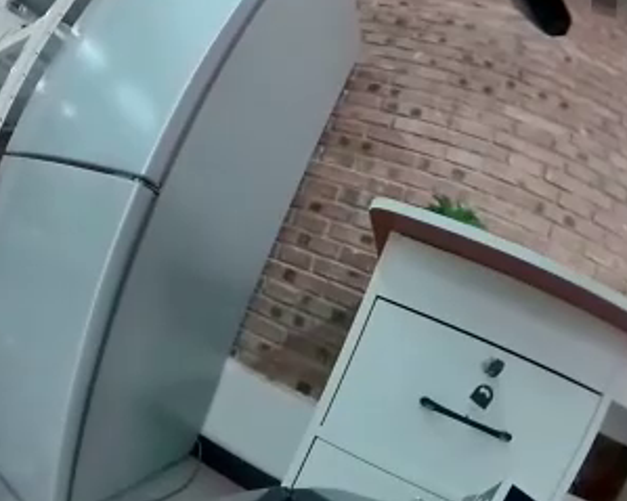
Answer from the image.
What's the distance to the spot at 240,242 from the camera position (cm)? 74.8
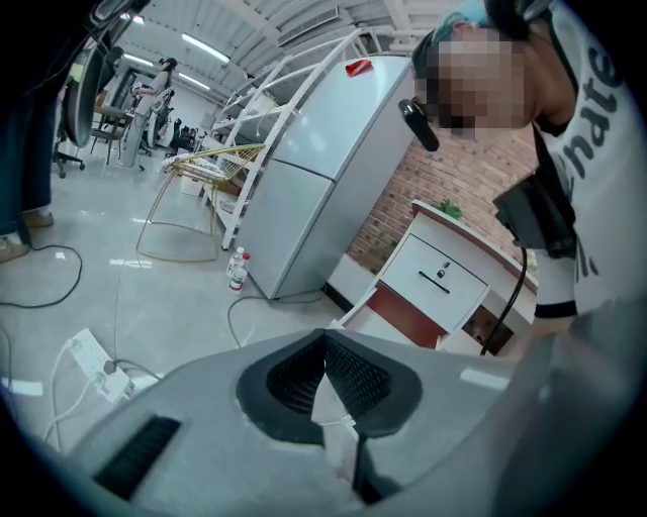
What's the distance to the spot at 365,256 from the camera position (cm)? 109.3
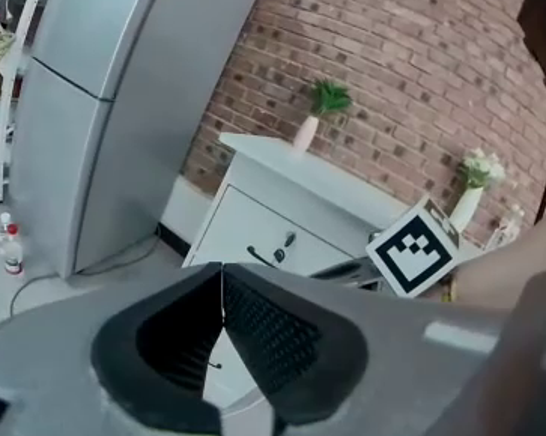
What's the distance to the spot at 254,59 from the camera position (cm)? 80.2
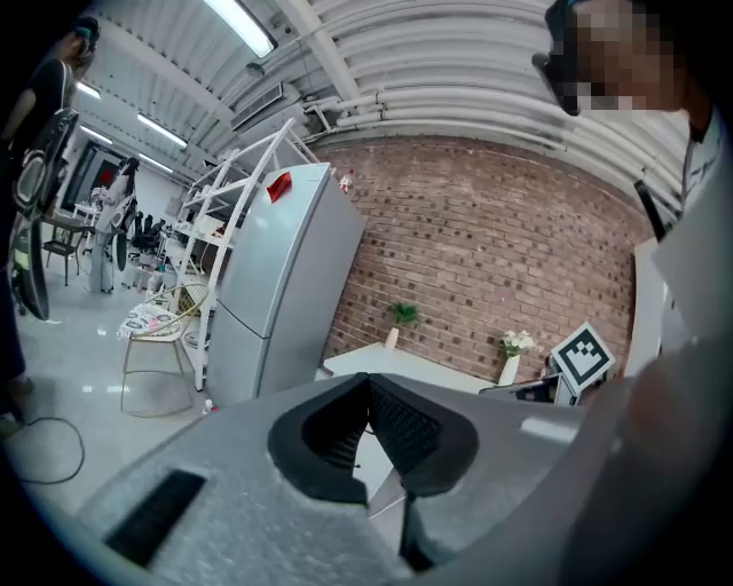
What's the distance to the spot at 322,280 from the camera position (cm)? 92.6
